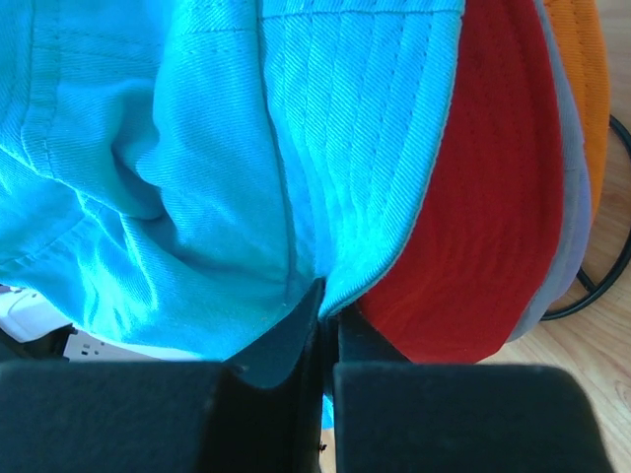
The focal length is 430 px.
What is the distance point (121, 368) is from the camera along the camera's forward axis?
3.5 centimetres

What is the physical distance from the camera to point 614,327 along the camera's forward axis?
8.34 inches

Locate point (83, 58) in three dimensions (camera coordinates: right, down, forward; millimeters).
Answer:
(-70, -54, 133)

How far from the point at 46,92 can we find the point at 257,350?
0.106 m

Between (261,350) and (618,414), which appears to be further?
(618,414)

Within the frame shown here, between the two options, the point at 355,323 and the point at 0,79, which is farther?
the point at 0,79

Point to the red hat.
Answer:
[488, 217]

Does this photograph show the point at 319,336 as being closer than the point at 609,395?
Yes

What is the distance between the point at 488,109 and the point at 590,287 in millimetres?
162

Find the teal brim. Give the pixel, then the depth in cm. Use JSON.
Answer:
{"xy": [370, 148], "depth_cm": 10.1}

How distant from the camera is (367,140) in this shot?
10.1 cm

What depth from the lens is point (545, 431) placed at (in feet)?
0.096

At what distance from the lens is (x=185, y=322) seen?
0.481ft

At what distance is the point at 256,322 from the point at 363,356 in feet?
0.236

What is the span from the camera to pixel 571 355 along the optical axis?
23.3 cm

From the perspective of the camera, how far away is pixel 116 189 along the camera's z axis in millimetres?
138

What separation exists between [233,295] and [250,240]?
2.0 cm

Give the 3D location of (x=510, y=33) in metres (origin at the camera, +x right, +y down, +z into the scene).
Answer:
(0.053, -0.056, 0.111)

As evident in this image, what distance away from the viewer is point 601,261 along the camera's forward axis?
22.2 cm
